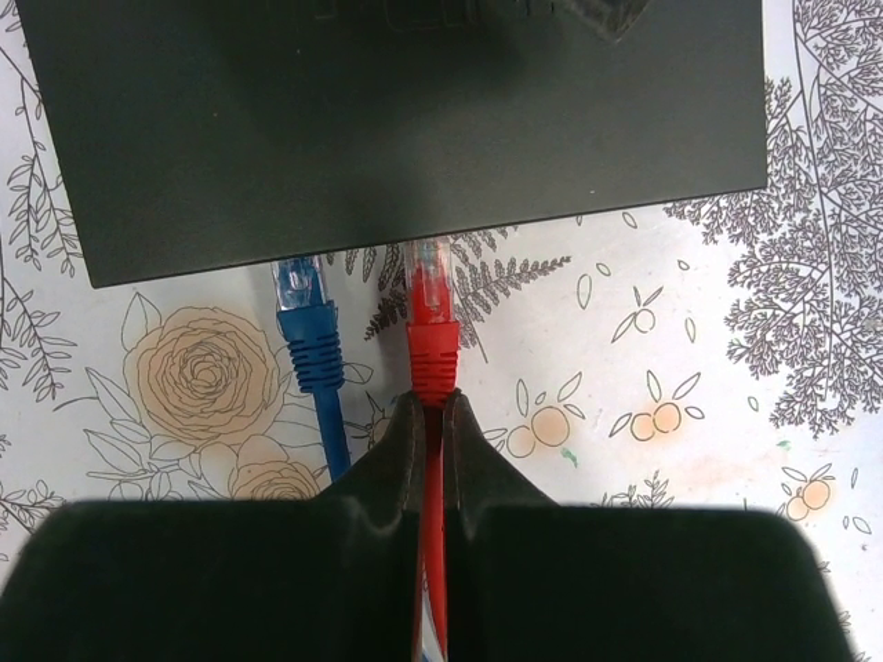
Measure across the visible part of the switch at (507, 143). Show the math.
Real size ≈ 15.9 cm
Edges: (54, 143), (765, 143)
Apparent size = 765 - 54 = 711 px
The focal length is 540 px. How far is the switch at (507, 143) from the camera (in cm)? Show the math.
Distance from the camera = focal length × real size / apparent size = 540 × 15.9 / 711 = 12.1 cm
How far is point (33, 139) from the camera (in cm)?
13.3
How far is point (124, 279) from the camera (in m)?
0.118
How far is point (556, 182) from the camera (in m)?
0.124
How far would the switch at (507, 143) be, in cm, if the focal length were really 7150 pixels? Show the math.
Distance from the camera = focal length × real size / apparent size = 7150 × 15.9 / 711 = 159.9 cm
